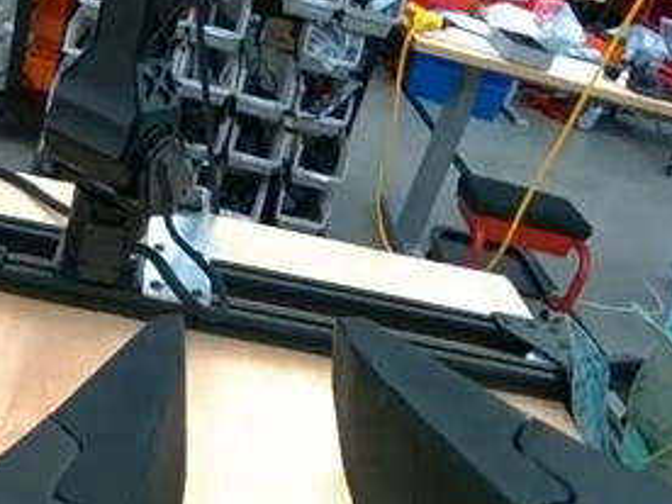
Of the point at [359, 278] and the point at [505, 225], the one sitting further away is the point at [505, 225].
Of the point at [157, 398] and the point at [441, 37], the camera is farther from the point at [441, 37].
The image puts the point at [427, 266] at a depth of 745 millimetres.
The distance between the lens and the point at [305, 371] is 559 millimetres.
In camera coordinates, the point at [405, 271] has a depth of 725 millimetres.
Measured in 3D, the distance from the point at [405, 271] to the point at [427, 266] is 30 millimetres.
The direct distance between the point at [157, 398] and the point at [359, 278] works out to 603 millimetres.
